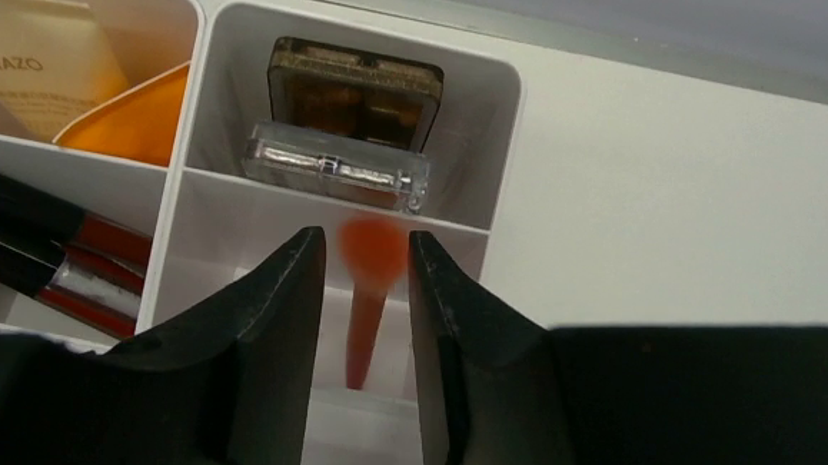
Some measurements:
Does the gripper move toward the orange tube seen at (135, 119) when it travels right? (yes/no)
Answer:
no
is the gripper's straight-ahead path within 4.1 cm of the beige tube seen at (36, 67)? (yes/no)
Answer:
no
Express, in the camera's frame, the shift needed to bring the beige tube seen at (36, 67) to the location of the white box seen at (508, 98): left/right, up/down, forward/back. Answer in cm. Use signs: + is right and down and forward.
Answer:
[14.2, 0.9, 0.5]
